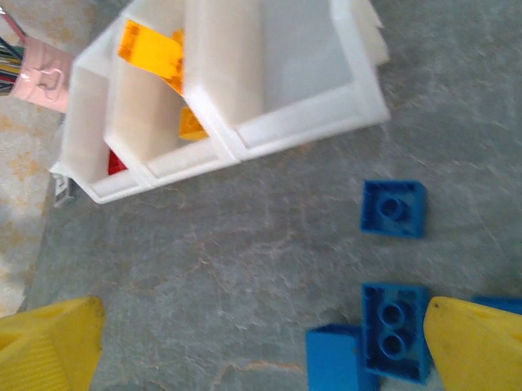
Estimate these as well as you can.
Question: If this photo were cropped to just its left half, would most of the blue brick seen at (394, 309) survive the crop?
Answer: no

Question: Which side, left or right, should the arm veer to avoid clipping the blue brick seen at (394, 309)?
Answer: left

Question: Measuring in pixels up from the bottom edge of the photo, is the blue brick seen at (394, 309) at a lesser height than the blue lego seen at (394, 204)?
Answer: yes

